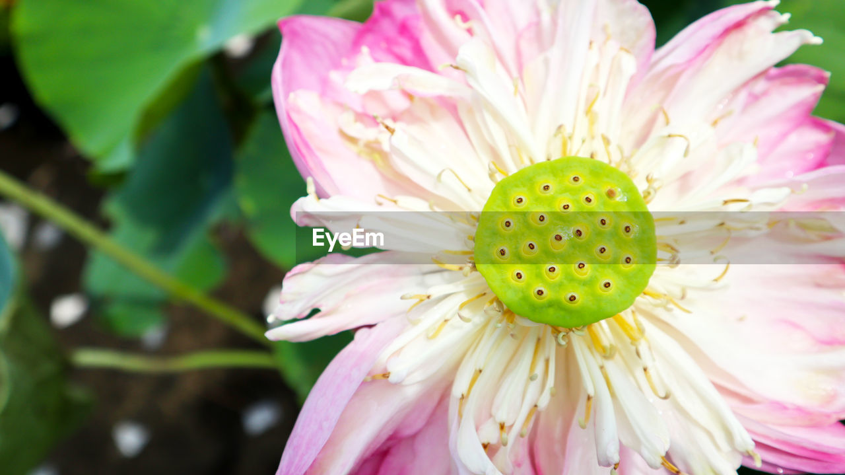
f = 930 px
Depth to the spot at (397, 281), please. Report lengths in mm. Roughly 207 millimetres.
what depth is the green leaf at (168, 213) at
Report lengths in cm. Roughly 41.0 centimetres.
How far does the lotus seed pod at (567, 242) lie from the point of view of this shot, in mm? Roughly 191 millimetres.
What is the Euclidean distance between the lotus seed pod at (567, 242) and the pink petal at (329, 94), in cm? Roughly 6.7 centimetres.
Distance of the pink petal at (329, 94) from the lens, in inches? Roughly 8.5 inches.
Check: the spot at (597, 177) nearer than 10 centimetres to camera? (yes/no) No.
